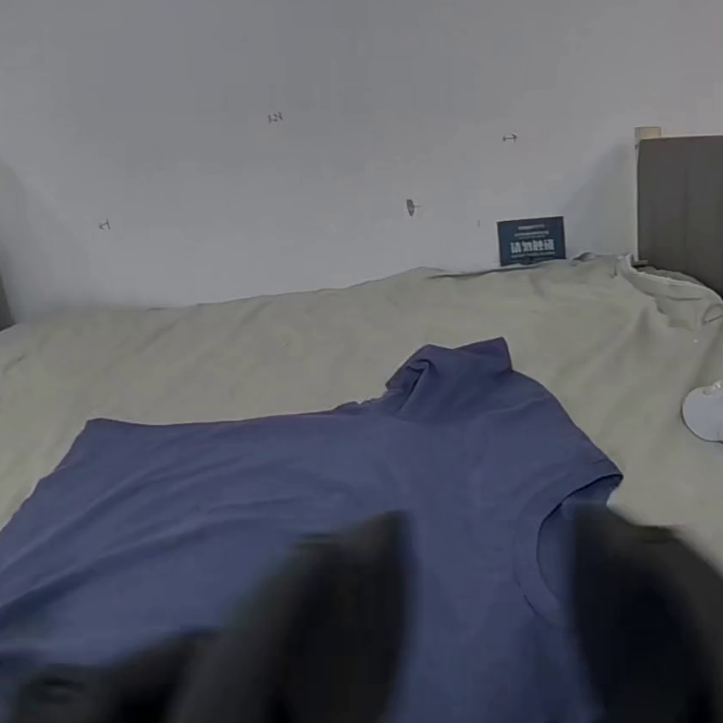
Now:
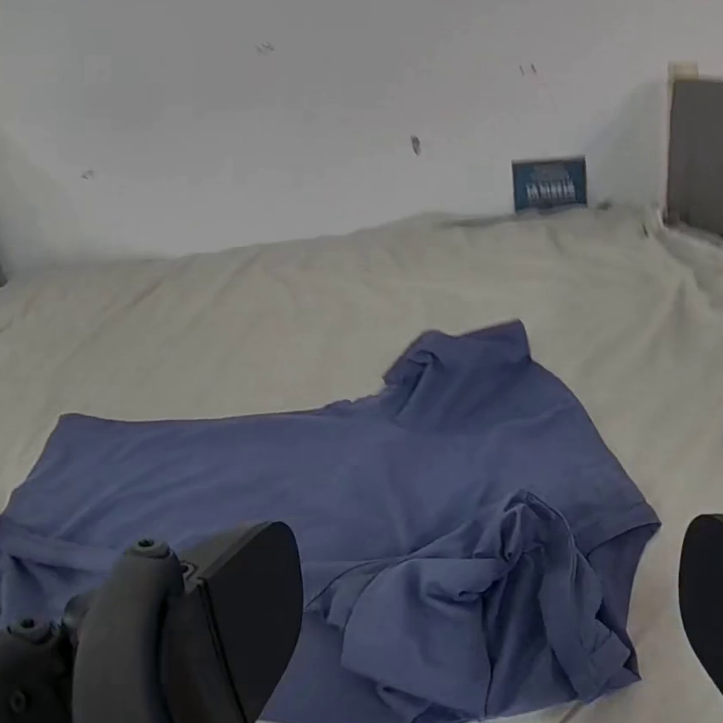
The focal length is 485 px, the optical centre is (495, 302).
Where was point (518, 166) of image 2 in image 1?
[503, 225]
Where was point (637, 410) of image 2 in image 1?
[602, 400]
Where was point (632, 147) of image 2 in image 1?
[604, 203]
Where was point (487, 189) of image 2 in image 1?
[475, 246]
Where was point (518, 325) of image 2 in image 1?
[502, 342]
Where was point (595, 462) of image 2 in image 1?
[566, 436]
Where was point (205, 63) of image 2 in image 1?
[219, 127]
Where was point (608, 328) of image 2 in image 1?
[579, 345]
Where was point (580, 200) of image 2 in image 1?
[559, 254]
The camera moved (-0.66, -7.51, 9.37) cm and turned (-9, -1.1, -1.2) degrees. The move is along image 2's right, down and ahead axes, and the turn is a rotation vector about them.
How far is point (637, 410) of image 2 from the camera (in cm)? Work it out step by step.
Match in image 1: (602, 400)
Lens distortion: small
Without the rotation = (602, 400) rotated by (9, 1.1, 1.2) degrees = (608, 325)
Parallax in y = 325 − 410 = -85 px
Pixels from centre = 325 − 302 = 23 px
Depth = (focal length × move down − pixels from centre × move ahead) ÷ parallax = (485 × (-7.51) − 23 × 9.37) ÷ (-85) = (-3642.35 − 215.51) ÷ (-85) = -3857.86 ÷ (-85) = 45.4 cm
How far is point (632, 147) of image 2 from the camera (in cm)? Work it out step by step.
Match in image 1: (604, 203)
Lens distortion: too large to triangulate
Estimated depth ≈ 109.9 cm
